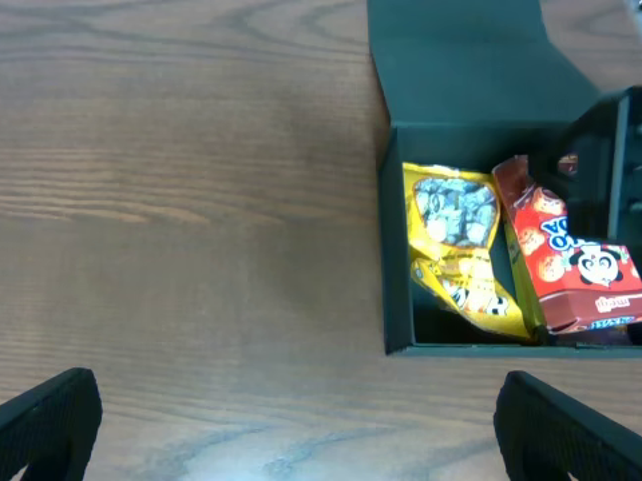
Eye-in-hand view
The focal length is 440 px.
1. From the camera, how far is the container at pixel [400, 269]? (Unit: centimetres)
Around 34.2 centimetres.
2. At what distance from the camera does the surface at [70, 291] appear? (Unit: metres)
The camera is 0.388 metres from the surface at [70, 291].
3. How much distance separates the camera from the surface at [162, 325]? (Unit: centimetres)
38.2 centimetres.
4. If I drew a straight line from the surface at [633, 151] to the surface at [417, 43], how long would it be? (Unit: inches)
Roughly 13.9 inches in a straight line.
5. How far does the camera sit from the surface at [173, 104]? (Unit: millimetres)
Roughly 455 millimetres.
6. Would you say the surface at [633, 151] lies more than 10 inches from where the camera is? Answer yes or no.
no
